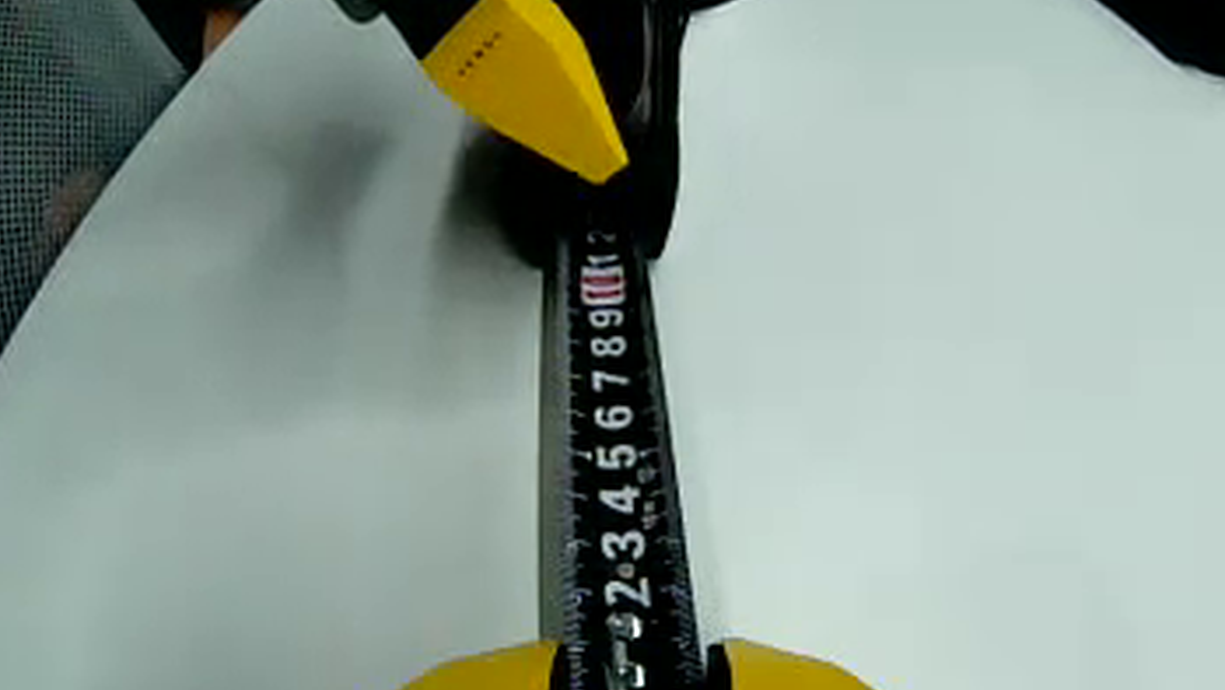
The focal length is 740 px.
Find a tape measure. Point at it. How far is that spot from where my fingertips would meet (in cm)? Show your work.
Where the fingertips would meet: at (664, 618), depth ≈ 12.5 cm
Tape measure: at (628, 639), depth ≈ 11.3 cm
Ahead = object depth - fingertip depth = 11.3 - 12.5 = -1.2 cm
Right of the fingertips ≈ -0.6 cm
Down from the fingertips ≈ -0.2 cm
Straight-line distance = sqrt(ahead^2 + right^2 + down^2) = sqrt((-1.2)^2 + (-0.6)^2 + (-0.2)^2) = 1.4 cm
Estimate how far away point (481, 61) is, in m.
0.15
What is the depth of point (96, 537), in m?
0.14
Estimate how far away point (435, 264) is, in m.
0.21
